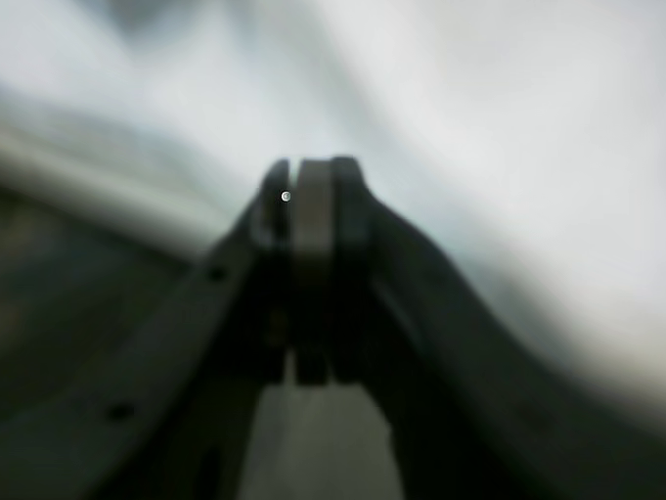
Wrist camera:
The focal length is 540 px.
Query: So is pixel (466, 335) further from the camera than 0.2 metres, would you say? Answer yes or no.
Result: No
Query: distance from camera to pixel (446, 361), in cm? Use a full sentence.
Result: From where the picture was taken, pixel (446, 361) is about 7 centimetres away.
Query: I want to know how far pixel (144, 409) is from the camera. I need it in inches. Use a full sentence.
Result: Pixel (144, 409) has a depth from the camera of 2 inches.
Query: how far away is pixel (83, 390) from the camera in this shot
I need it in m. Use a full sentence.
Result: The estimated depth of pixel (83, 390) from the camera is 0.06 metres.
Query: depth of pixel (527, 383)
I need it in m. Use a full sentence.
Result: Looking through the camera, pixel (527, 383) is about 0.06 metres away.
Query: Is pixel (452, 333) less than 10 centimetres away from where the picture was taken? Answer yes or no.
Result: Yes
